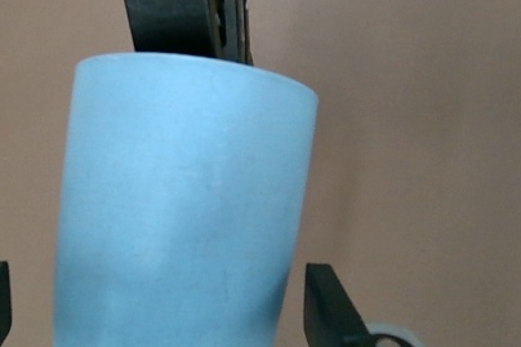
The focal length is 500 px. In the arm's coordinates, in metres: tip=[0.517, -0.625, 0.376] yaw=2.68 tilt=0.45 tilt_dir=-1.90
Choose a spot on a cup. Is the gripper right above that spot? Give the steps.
Cup: pixel (185, 227)
Going straight down, the gripper lands at: (157, 293)
Gap right in the image: about 0.012 m
Gap up in the image: about 0.018 m
Image right, in the arm's axes = (cos(yaw), sin(yaw)) = (cos(2.68), sin(2.68)) = (-0.895, 0.445)
Image up, in the arm's axes = (-sin(yaw), cos(yaw)) = (-0.445, -0.895)
Move = gap right * image right + gap up * image up = 0.012 * (-0.895, 0.445) + 0.018 * (-0.445, -0.895) = (-0.019, -0.011) m
Target = tip + move = (0.517, -0.625) + (-0.019, -0.011) = (0.498, -0.636) m
Length of the move = sqrt((-0.019)^2 + (-0.011)^2) = 0.022 m
Lined up (within 0.02 m)? 0.022 >= 0.02, so no
